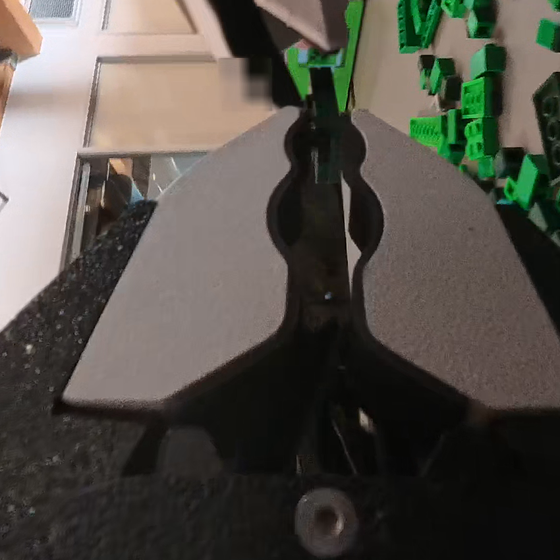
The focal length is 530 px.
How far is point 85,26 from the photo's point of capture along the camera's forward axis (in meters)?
4.611

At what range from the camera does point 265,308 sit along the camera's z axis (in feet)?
0.258

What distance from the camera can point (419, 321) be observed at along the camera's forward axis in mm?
76

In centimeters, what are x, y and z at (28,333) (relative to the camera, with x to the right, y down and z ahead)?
(-3.3, 0.5, 7.8)

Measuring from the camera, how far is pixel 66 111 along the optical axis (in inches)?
174.51

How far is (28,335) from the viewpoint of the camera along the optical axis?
0.255 ft

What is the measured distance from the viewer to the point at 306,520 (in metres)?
0.058

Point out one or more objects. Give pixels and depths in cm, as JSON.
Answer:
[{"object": "small dark green brick assembly", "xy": [326, 157], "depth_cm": 12.9}]

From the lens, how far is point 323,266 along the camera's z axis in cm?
211.7

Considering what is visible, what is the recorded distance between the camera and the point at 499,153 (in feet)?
0.604
